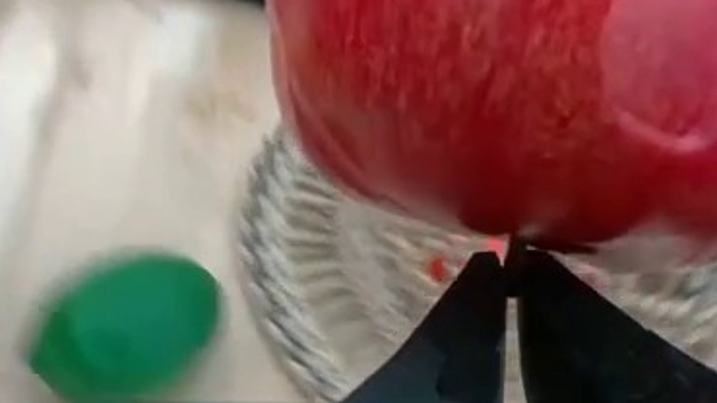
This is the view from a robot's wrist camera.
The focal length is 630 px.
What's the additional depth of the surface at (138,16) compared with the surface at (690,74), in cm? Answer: 43.2
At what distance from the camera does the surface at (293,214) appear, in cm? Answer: 42.9
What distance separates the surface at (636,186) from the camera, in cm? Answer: 7.7
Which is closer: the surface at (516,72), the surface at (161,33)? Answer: surface at (516,72)
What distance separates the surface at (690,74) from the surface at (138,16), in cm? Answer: 49.6
